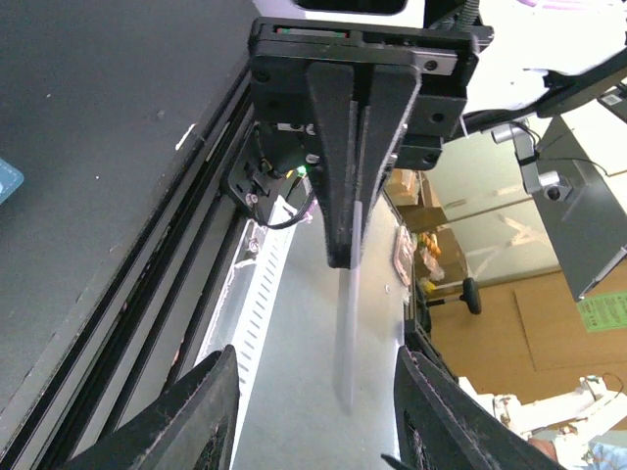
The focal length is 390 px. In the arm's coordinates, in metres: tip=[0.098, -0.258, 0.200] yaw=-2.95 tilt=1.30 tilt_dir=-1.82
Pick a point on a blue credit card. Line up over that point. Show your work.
Blue credit card: pixel (12, 178)
Spot straight below the gripper: left of the image
Error right in the image ≈ -0.046 m, ignoring height (the point only appears right of the landing spot because of the viewpoint)
Error up in the image ≈ 0.120 m
Image right, in the arm's axes = (cos(yaw), sin(yaw)) = (cos(-2.95), sin(-2.95)) = (-0.982, -0.190)
Image up, in the arm's axes = (-sin(yaw), cos(yaw)) = (0.190, -0.982)
Move = error right * image right + error up * image up = -0.046 * (-0.982, -0.190) + 0.120 * (0.190, -0.982) = (0.068, -0.109) m
Goal = tip + move = (0.098, -0.258) + (0.068, -0.109) = (0.166, -0.367) m
Distance to move = sqrt(0.068^2 + (-0.109)^2) = 0.128 m
Lined up already (within 0.02 m)? 0.128 >= 0.02, so no
